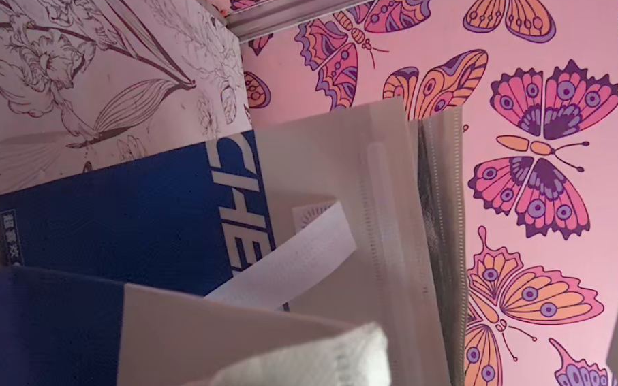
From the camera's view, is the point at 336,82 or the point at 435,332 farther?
the point at 336,82

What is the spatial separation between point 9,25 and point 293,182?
0.26m

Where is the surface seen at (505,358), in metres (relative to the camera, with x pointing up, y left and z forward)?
(-0.225, -0.283, 0.626)

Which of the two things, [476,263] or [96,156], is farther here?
[476,263]

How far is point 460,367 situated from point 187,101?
446 mm

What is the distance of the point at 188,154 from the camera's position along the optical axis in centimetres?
28.5

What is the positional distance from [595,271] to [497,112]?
0.25 meters

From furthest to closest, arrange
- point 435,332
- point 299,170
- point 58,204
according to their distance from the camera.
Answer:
point 58,204
point 299,170
point 435,332

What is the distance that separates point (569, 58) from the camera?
0.63m

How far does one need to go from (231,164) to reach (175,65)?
336mm

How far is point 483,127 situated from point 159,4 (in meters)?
0.45

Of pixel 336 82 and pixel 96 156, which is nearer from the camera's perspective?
pixel 96 156

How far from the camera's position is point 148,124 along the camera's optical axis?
0.49 meters

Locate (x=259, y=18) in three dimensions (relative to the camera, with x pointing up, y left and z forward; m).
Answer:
(0.247, 0.075, 0.748)

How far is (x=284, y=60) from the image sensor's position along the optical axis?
766mm

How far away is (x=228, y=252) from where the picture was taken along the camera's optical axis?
27.2 centimetres

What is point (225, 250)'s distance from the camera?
0.895 feet

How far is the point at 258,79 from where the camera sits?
778mm

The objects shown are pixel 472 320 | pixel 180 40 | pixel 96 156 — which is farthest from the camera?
pixel 472 320

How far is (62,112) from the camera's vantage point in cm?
39.1

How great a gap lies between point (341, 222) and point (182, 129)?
35.7cm

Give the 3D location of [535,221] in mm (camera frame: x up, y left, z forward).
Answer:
(-39, -318, 628)

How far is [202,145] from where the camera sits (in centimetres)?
28.3
